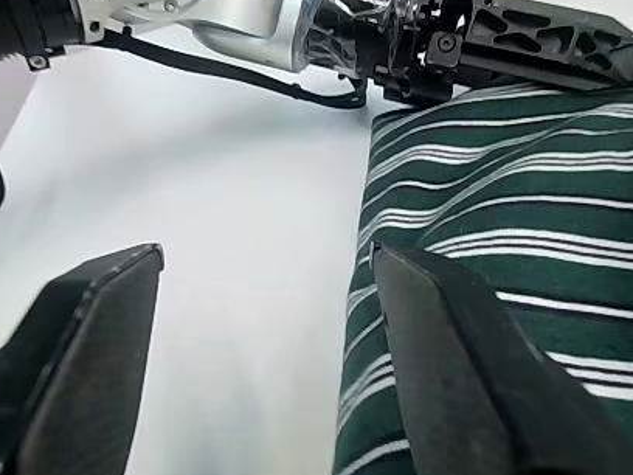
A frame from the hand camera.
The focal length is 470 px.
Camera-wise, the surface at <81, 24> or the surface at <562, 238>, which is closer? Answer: surface at <562, 238>
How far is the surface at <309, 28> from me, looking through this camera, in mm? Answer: 226
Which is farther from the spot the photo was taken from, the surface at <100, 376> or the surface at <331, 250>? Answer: surface at <331, 250>
